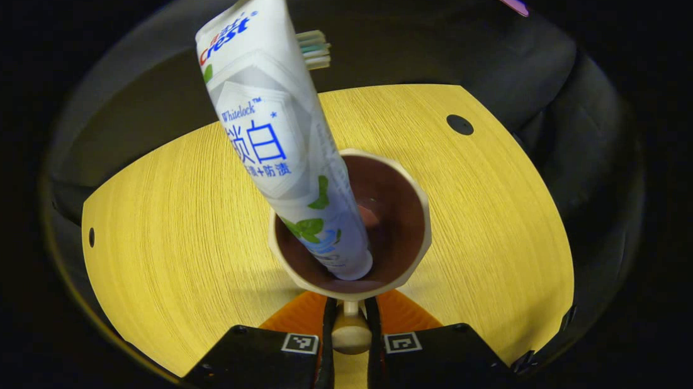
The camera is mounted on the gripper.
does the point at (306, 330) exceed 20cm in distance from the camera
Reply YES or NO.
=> NO
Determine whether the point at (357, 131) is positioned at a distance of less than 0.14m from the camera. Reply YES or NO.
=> NO
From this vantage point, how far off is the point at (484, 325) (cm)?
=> Its depth is about 15.5cm.
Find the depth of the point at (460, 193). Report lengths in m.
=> I'd estimate 0.238m.
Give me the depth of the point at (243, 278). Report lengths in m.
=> The camera is 0.180m from the point at (243, 278).
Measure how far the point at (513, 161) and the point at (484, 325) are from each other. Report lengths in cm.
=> About 32.1cm, straight-line.
